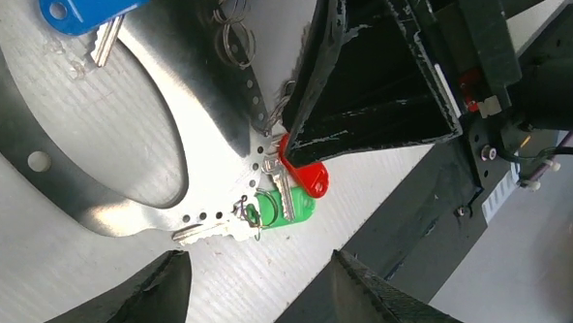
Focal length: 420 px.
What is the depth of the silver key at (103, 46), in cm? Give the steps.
True size ≈ 2.1 cm
Edge pixels: (98, 66), (111, 19)
Size in pixels = √((111 − 98)² + (66 − 19)²) = 49 px
Depth = focal length × true size / size in pixels = 420 × 2.1 / 49 = 18.0 cm
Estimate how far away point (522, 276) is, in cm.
47.8
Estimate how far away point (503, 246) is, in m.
0.44
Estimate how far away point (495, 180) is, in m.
0.39
